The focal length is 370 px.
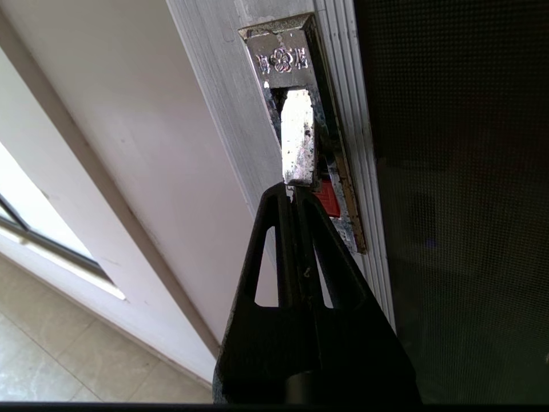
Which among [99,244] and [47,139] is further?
[99,244]

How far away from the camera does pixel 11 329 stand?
2246 millimetres

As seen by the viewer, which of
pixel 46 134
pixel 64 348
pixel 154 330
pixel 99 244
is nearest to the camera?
pixel 46 134

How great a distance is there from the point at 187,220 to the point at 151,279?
0.403 meters

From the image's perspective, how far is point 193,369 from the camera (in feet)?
5.274

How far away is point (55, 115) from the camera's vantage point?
0.738 meters

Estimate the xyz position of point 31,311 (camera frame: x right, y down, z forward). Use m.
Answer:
(-1.591, 0.687, 2.335)

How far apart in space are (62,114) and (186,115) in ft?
1.274

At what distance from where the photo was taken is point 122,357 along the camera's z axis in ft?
6.327

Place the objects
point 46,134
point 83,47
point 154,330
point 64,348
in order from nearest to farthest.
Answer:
point 83,47 → point 46,134 → point 154,330 → point 64,348

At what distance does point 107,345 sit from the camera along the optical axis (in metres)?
2.010

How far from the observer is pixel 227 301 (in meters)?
0.928

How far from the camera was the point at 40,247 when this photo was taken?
6.548 feet

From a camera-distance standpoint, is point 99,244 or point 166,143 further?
point 99,244

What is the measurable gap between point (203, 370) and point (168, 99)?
128.2 centimetres

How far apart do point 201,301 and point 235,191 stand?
1.897 ft

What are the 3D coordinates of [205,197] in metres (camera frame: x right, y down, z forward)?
(-0.123, -0.015, 0.650)

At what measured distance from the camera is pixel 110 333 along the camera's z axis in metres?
2.072

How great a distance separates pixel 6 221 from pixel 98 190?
199.2 cm

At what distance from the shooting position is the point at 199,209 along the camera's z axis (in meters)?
0.691

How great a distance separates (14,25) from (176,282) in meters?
0.716

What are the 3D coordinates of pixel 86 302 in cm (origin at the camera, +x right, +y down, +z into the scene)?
(-110.7, 56.5, 211.2)

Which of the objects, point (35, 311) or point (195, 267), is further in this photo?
point (35, 311)
